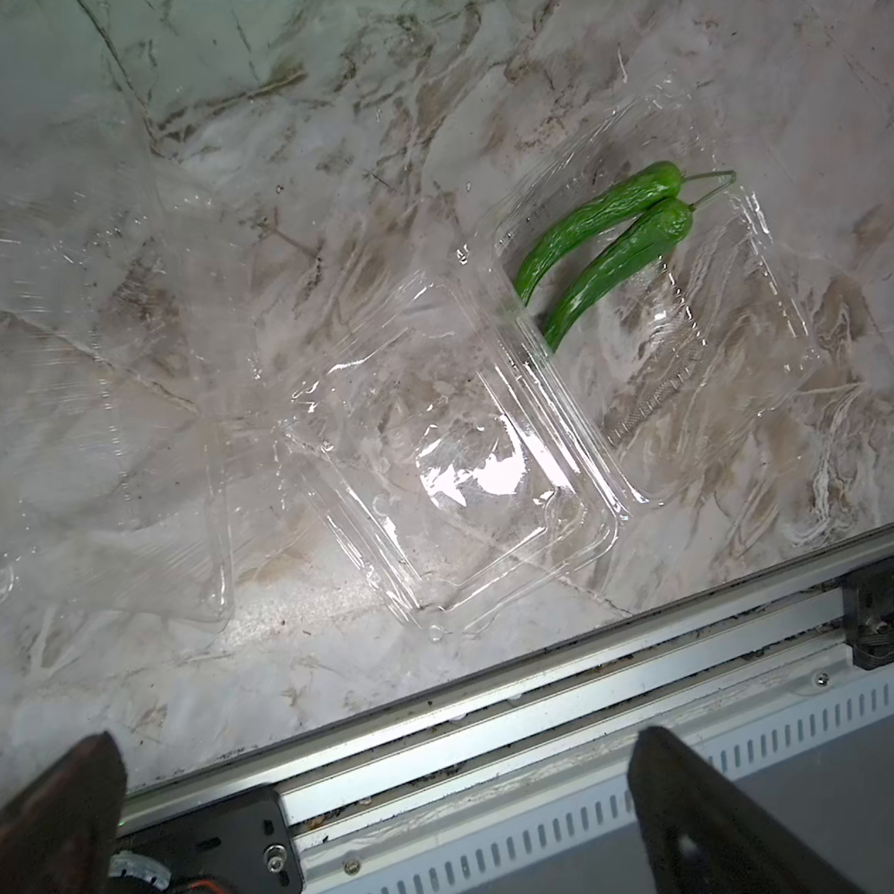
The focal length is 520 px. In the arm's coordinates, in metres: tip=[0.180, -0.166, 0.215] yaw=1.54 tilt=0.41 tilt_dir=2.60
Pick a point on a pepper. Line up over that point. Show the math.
Pepper: at (653, 181)
Spot straight below the gripper: (305, 511)
Error right in the image ≈ 0.183 m
Error up in the image ≈ 0.166 m
Image right, in the arm's axes = (cos(yaw), sin(yaw)) = (cos(1.54), sin(1.54)) = (0.031, 1.000)
Image up, in the arm's axes = (-sin(yaw), cos(yaw)) = (-1.000, 0.031)
Move = error right * image right + error up * image up = 0.183 * (0.031, 1.000) + 0.166 * (-1.000, 0.031) = (-0.160, 0.188) m
Target = tip + move = (0.180, -0.166) + (-0.160, 0.188) = (0.020, 0.022) m
Distance to move = sqrt((-0.160)^2 + 0.188^2) = 0.247 m
Lined up before moving (within 0.02 m)? 0.247 >= 0.02, so no
